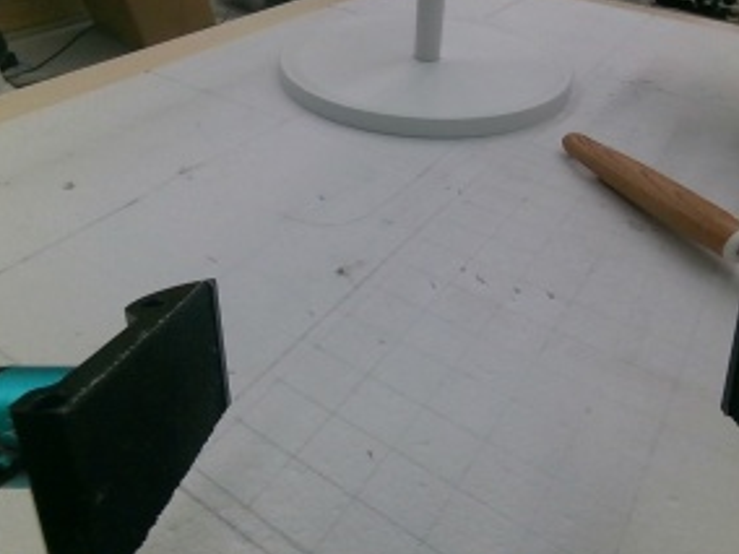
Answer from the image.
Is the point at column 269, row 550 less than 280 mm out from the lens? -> Yep
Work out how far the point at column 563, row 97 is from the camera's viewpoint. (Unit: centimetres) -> 36.7 cm
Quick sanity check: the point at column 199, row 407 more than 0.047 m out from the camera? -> Yep
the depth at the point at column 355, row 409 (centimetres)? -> 18.8 cm
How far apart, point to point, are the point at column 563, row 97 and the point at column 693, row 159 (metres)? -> 0.093 m
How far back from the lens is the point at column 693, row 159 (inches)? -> 12.7 in
